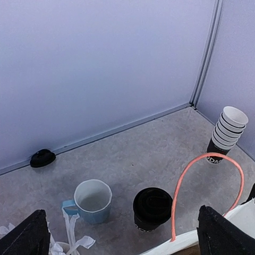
Operator: Do you think the spot at x=202, y=148 or the blue mug at pixel x=93, y=200 is closer to the camera?
Robot: the blue mug at pixel x=93, y=200
Operator: Does the small black blob at pixel x=42, y=157 appear deeper in the image than the spot at x=146, y=211?
Robot: yes
Operator: Need depth of the spot at x=116, y=212 from the camera. [centimeters] Round it. Don't use digits.
Robot: forty-six centimetres
Operator: Find the distance between the blue mug at pixel x=93, y=200 and the small black blob at pixel x=42, y=157. [centimeters] Round it. Don't use digits.
Robot: twenty-three centimetres
